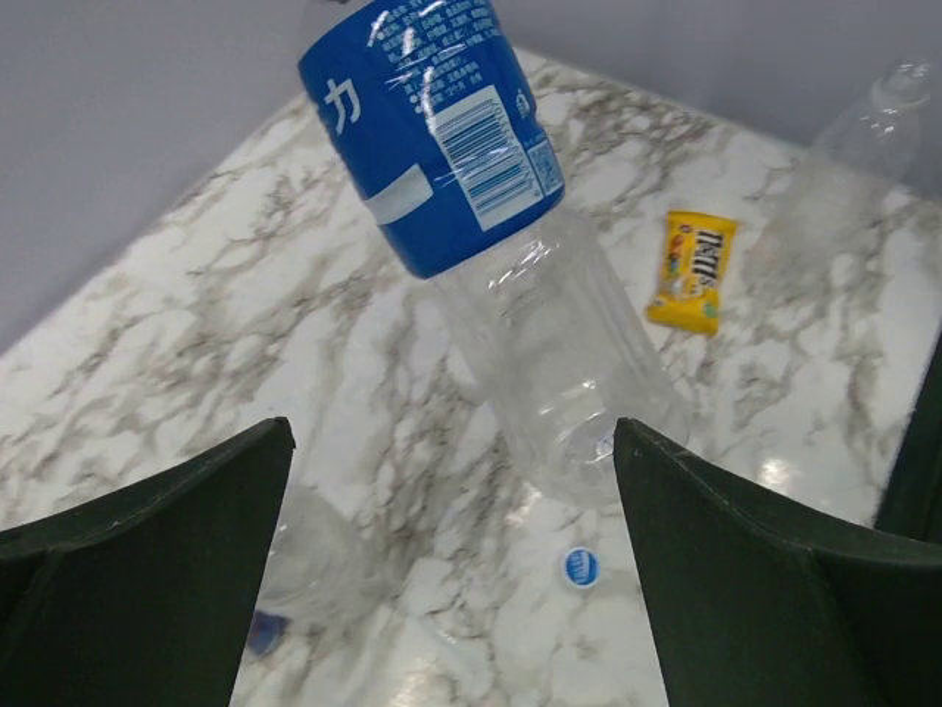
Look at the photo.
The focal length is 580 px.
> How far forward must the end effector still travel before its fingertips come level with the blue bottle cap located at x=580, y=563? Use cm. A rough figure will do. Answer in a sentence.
The remaining forward travel before the fingers are even with the blue bottle cap located at x=580, y=563 is 7 cm.
